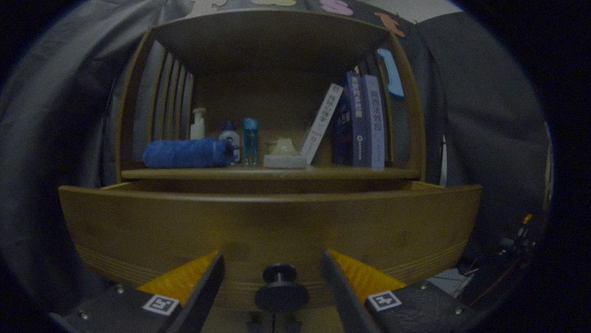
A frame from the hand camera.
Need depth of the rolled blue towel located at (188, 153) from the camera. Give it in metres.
Around 0.298 metres

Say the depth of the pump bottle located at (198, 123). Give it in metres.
Around 0.496 metres

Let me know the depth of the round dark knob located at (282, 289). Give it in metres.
Around 0.110 metres

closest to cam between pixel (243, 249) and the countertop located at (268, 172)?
Pixel (243, 249)

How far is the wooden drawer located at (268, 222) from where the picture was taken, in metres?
Around 0.143 metres

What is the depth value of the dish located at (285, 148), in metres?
Around 0.319 metres

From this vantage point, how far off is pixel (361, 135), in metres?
Around 0.431 metres

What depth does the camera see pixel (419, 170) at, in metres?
Around 0.312 metres

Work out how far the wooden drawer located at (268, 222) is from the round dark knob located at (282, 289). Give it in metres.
Around 0.060 metres

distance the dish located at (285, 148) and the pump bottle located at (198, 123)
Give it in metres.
Around 0.329 metres

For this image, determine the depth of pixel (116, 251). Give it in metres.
Around 0.119 metres

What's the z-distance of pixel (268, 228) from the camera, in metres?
Around 0.143 metres

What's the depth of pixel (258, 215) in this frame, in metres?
Around 0.142 metres

